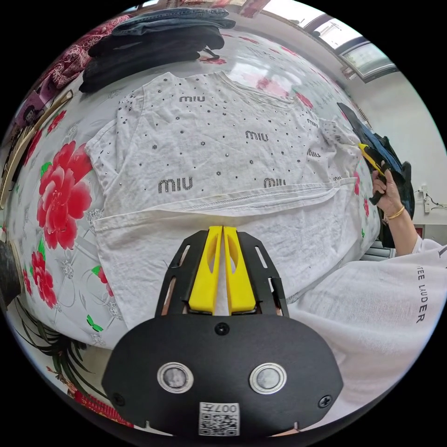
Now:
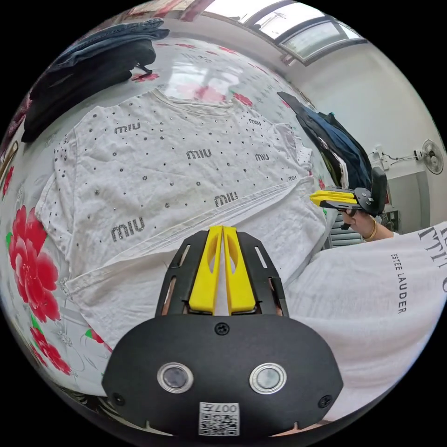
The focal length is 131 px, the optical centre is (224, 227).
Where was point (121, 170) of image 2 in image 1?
[181, 132]
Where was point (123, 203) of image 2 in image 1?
[177, 161]
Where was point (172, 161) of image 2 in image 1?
[231, 135]
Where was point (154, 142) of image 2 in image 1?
[216, 116]
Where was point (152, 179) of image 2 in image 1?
[209, 147]
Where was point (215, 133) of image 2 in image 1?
[274, 122]
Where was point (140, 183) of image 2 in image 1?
[197, 147]
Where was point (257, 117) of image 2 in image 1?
[315, 119]
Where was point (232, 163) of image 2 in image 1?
[286, 153]
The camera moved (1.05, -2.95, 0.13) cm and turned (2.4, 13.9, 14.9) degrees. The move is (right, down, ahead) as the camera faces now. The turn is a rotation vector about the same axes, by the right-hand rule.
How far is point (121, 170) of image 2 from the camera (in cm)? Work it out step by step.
In image 1: (181, 132)
Lens distortion: too large to triangulate
Depth ≈ 14.1 cm
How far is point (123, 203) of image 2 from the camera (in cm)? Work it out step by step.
In image 1: (177, 161)
Lens distortion: too large to triangulate
Depth ≈ 14.1 cm
